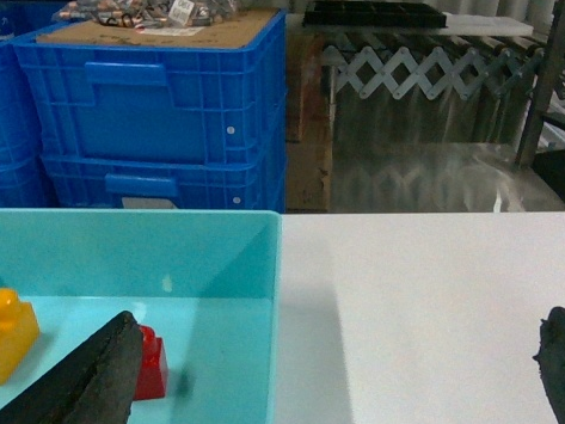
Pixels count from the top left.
Of the spot at [186, 270] and the spot at [159, 63], the shallower in depth is the spot at [186, 270].
From the lens, the spot at [327, 180] is about 111.2 centimeters away.
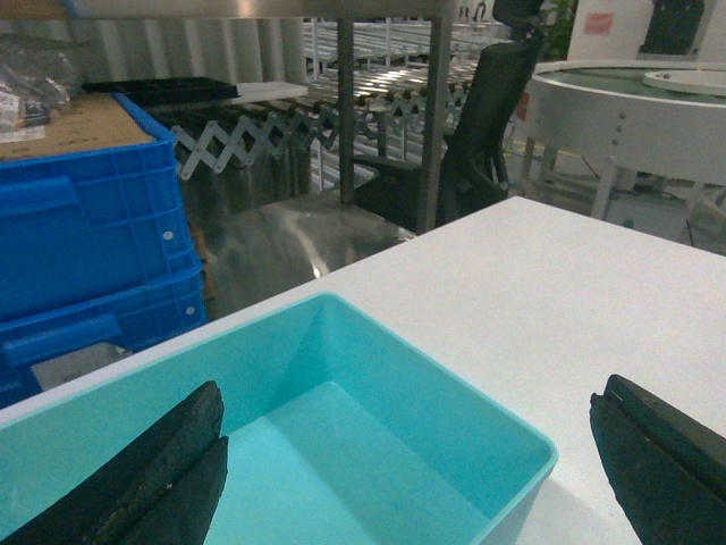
Of the spot at [411, 500] and the spot at [22, 110], the shallower in depth is the spot at [411, 500].
From the lens, the spot at [408, 261] is about 68.7 centimeters away.
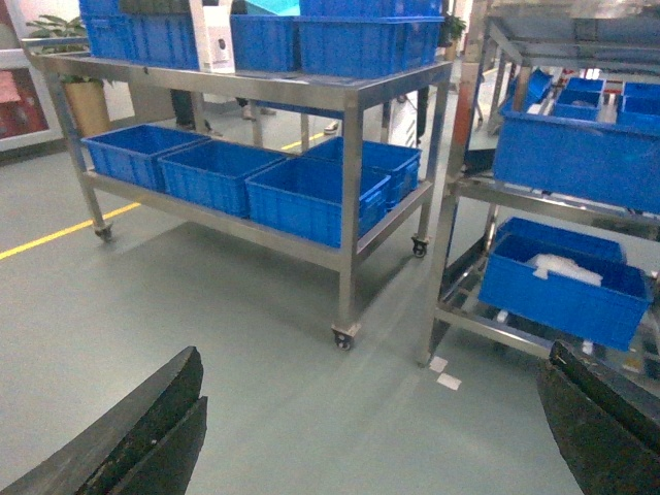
Of the spot at [95, 251] and the spot at [448, 386], the shallower in depth is the spot at [448, 386].
From the lens, the spot at [137, 53] is about 162.1 centimeters away.
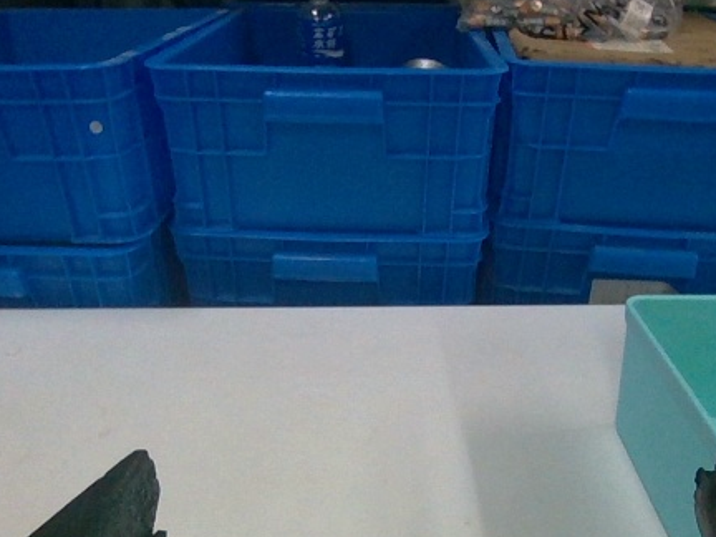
Of the spot at [607, 194] and the spot at [45, 468], the shallower in depth is the spot at [45, 468].
From the lens, the spot at [425, 277] is about 66.2 centimeters away.
